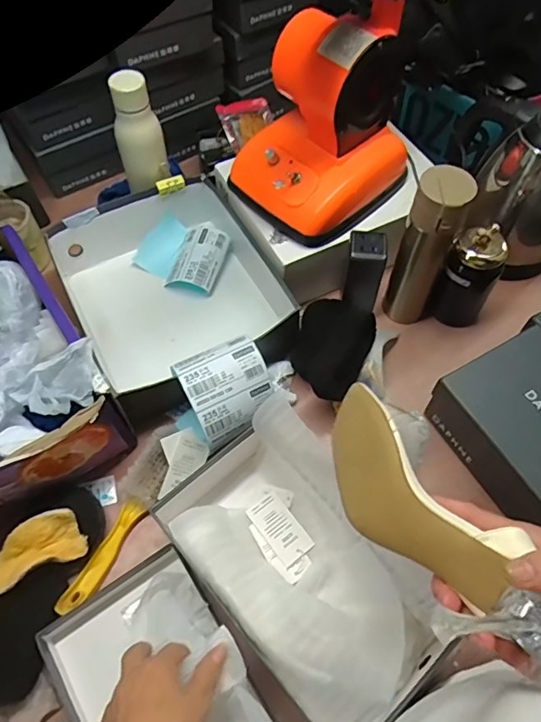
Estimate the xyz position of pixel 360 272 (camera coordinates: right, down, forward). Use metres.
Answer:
(0.122, -0.119, 0.683)

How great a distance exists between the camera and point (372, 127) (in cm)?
67.8

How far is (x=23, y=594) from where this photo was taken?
0.557 metres

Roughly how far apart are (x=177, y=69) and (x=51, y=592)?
2.472ft

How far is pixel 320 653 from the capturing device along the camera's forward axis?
1.565ft

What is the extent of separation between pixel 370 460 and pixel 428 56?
2.297 ft

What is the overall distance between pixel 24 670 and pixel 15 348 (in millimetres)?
352

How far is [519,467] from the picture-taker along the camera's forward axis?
54.6 centimetres

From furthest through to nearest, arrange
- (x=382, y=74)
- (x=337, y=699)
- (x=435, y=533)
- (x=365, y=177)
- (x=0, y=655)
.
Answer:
(x=365, y=177) → (x=382, y=74) → (x=0, y=655) → (x=337, y=699) → (x=435, y=533)

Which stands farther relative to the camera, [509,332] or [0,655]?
[509,332]

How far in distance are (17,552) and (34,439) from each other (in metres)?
0.132

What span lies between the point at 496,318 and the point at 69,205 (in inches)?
28.88

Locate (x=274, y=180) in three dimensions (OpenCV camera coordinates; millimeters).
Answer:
(6, -237, 667)

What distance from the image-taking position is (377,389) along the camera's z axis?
2.167ft

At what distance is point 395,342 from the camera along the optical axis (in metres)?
0.731

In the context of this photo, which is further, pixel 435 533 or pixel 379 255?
pixel 379 255

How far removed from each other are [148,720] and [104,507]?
30.8cm

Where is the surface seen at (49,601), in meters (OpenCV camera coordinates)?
(-0.245, 0.267, 0.571)

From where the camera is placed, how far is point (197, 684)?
1.357 ft

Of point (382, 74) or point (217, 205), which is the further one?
point (217, 205)

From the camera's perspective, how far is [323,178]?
655mm

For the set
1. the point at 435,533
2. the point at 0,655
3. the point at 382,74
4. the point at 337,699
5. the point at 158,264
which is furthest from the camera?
the point at 158,264

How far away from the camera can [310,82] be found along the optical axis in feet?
1.953
